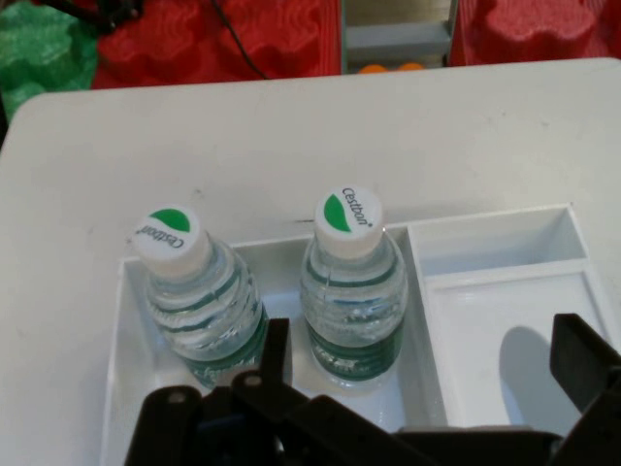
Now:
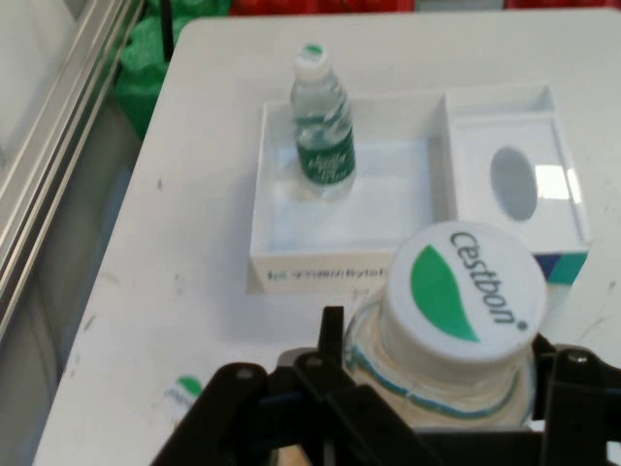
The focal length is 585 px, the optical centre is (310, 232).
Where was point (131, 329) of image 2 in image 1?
out of view
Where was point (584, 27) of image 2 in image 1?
[579, 87]
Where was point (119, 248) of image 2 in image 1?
out of view
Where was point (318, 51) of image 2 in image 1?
[183, 224]
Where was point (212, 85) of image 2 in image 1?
[58, 202]
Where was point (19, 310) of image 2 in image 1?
out of view
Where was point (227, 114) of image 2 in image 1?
[80, 249]
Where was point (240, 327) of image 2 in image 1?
out of view
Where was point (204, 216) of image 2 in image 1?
[41, 442]
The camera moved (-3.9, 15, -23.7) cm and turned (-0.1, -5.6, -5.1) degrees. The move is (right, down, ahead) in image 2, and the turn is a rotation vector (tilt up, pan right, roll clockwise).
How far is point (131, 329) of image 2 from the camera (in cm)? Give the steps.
Same point in image 1: out of view, so can't triangulate
Depth by eye ~ 61.1 cm
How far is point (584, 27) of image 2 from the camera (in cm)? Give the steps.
Same point in image 1: (579, 87)
Lens distortion: small
Corrected for the turn = (579, 87) rotated by (0.1, 5.6, 5.1) degrees = (665, 107)
Parallax in x = 665 - 584 = 81 px
Pixels from centre = 665 - 310 = 355 px
Depth = (focal length * move right - pixels from centre * move ahead) / parallax = (585 * (-3.9) - 355 * (-23.7)) / 81 = (-2281.5 - (-8413.5)) / 81 = 6132 / 81 = 75.7 cm
